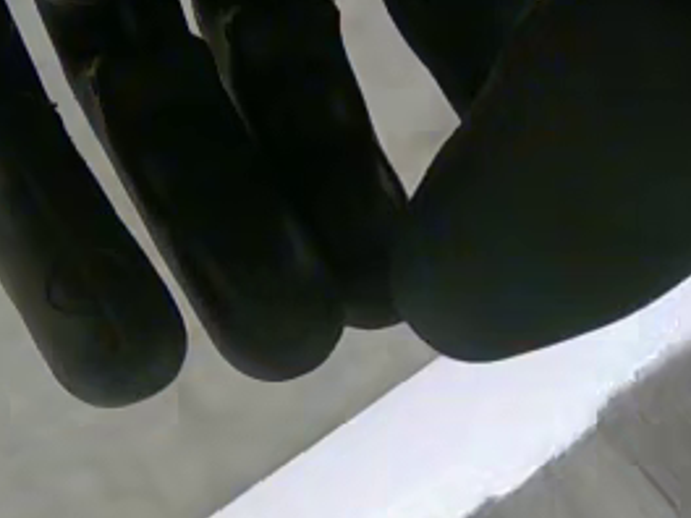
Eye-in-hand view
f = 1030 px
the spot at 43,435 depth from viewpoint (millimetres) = 676
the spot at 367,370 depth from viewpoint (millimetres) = 796
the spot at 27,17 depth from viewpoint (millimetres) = 697
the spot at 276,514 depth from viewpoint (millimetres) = 681
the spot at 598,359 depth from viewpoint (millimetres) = 708
